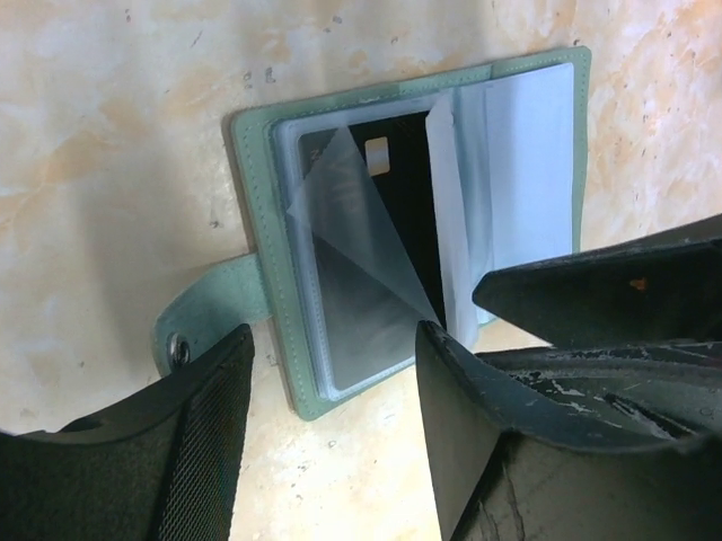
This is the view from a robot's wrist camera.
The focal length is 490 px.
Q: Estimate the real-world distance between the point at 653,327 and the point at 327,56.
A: Approx. 5.0 inches.
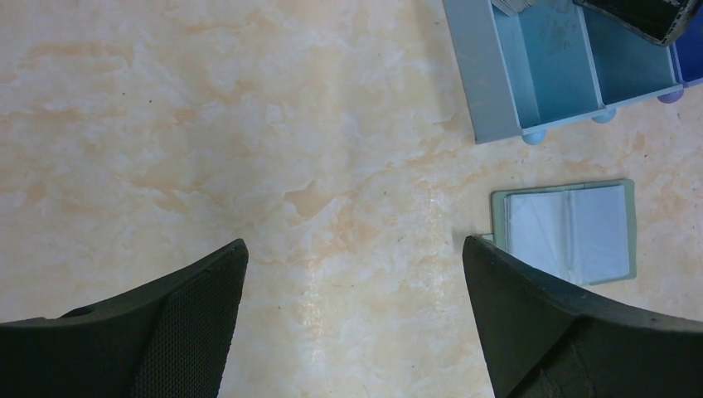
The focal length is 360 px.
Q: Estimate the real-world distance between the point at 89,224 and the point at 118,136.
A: Approx. 2.9 inches.
